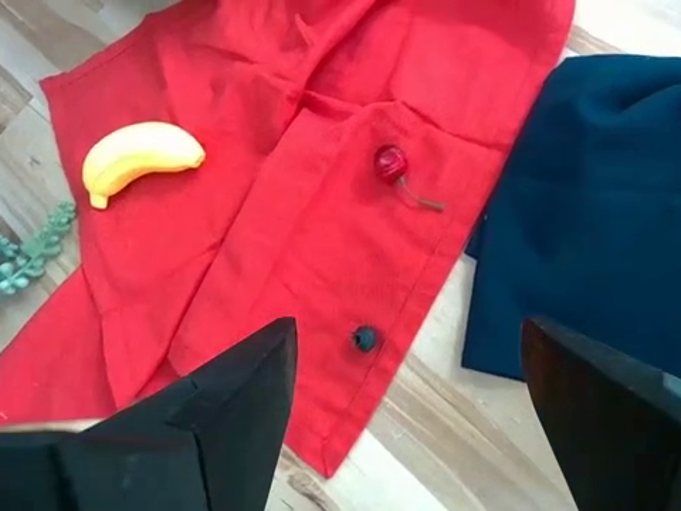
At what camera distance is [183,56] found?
1.191 feet

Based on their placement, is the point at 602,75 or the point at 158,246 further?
the point at 158,246

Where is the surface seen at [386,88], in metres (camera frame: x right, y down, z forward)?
(0.031, -0.112, 0.306)

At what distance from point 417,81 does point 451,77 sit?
0.074 ft

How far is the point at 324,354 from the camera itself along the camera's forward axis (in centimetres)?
28.7

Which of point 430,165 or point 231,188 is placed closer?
point 430,165

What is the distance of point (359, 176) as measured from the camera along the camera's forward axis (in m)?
0.303

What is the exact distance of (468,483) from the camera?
0.823 ft

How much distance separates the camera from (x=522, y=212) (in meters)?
0.266

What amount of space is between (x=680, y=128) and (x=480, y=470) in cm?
22.5

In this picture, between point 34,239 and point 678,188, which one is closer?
point 678,188

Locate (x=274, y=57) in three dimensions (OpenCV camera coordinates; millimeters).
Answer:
(-47, -143, 335)

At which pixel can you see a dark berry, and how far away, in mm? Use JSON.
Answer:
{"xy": [365, 338], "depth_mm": 273}

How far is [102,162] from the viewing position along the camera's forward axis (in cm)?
33.1

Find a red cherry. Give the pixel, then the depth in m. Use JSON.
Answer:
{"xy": [390, 163], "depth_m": 0.289}

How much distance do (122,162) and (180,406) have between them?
0.306m

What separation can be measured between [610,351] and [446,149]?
9.06 inches

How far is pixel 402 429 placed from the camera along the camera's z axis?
26.7 cm

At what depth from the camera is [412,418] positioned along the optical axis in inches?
10.49
